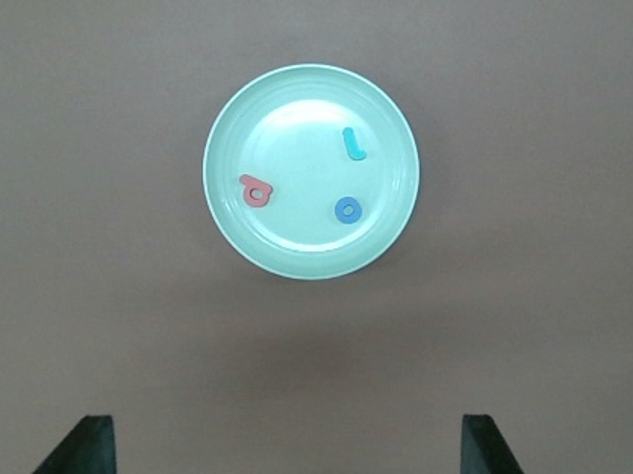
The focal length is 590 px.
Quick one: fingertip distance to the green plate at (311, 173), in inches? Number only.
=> 15.8
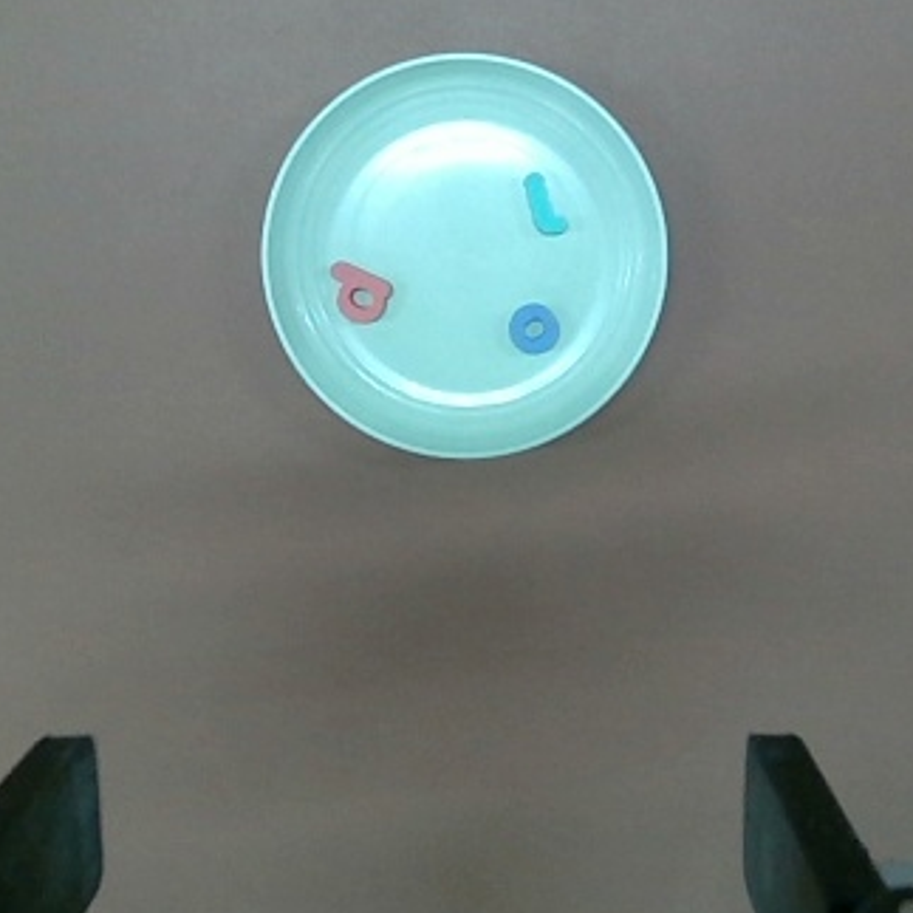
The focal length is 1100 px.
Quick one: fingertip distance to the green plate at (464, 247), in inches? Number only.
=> 15.9
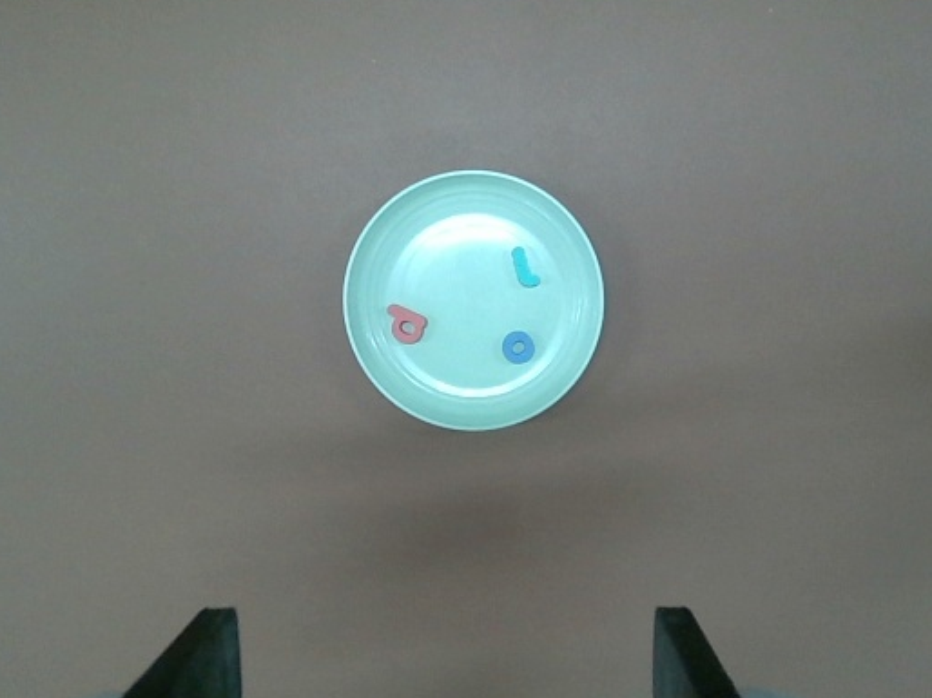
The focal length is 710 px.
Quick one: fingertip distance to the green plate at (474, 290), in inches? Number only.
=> 15.9
